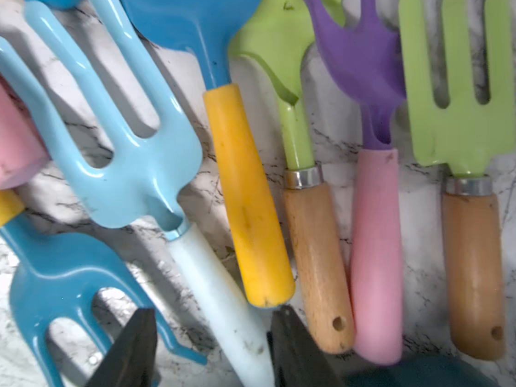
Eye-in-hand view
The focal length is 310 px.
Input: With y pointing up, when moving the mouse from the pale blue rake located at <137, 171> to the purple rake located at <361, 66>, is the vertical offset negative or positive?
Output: positive
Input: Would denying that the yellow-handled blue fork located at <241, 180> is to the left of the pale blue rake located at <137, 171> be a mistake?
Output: no
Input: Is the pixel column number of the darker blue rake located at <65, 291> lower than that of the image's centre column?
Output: yes
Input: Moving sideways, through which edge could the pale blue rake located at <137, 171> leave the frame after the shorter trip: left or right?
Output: left
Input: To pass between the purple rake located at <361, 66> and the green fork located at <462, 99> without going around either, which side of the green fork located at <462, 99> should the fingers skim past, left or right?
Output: left
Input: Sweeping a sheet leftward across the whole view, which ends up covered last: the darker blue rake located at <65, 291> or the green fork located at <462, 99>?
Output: the darker blue rake
